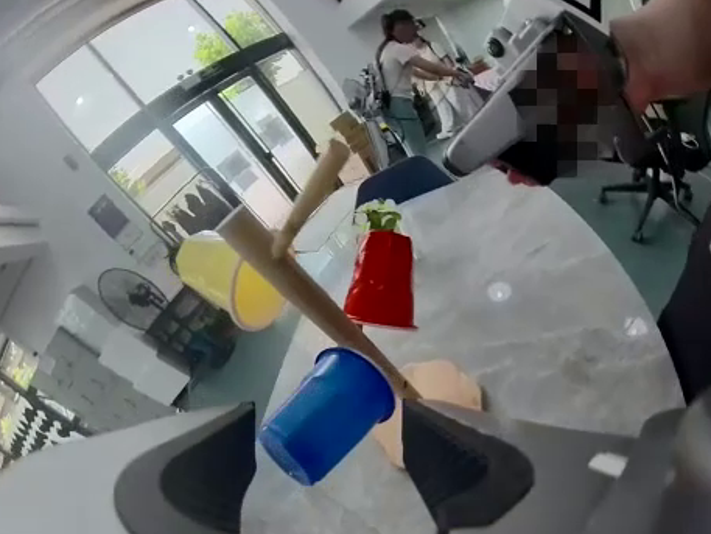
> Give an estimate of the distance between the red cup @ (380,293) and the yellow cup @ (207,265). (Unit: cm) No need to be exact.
roughly 12 cm
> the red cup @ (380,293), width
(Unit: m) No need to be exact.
roughly 0.05 m
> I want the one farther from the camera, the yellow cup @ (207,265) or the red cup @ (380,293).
the red cup
